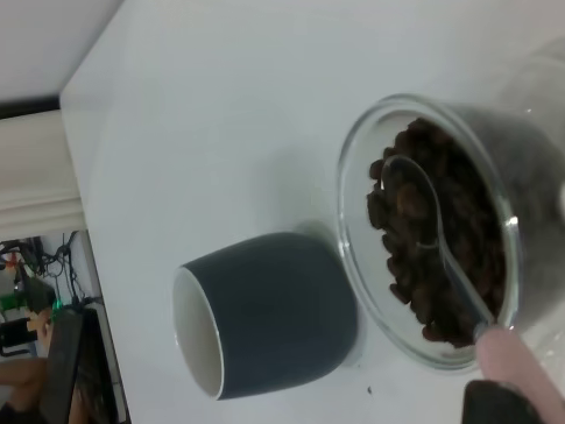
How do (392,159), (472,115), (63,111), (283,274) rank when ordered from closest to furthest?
(472,115), (392,159), (283,274), (63,111)

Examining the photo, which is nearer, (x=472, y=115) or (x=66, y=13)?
(x=472, y=115)

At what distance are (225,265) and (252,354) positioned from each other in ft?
0.169

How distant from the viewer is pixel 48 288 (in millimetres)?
1858

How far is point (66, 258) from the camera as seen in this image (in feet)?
5.124

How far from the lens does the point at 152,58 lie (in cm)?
62.2

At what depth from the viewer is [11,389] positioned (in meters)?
2.152

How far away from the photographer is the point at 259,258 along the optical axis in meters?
0.391

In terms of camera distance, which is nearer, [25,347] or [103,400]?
[103,400]

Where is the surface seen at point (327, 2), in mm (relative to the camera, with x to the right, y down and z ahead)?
(23, -108, 375)

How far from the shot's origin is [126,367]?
0.956 m

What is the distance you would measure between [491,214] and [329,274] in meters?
0.195

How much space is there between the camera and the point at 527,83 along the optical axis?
0.271 m

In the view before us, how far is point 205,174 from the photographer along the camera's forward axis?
1.857 feet

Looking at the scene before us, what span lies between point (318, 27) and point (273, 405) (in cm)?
29.5

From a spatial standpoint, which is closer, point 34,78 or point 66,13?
point 66,13

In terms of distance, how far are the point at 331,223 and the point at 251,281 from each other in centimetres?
6.5

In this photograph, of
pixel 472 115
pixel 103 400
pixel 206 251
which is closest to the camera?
pixel 472 115

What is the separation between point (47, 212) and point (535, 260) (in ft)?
2.821

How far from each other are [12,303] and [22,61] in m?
1.715

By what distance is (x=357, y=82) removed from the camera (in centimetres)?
36.5

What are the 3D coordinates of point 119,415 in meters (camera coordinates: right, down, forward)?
(-0.326, 0.407, 1.400)

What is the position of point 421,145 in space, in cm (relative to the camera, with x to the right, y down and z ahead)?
(4.4, -2.1, 22.7)
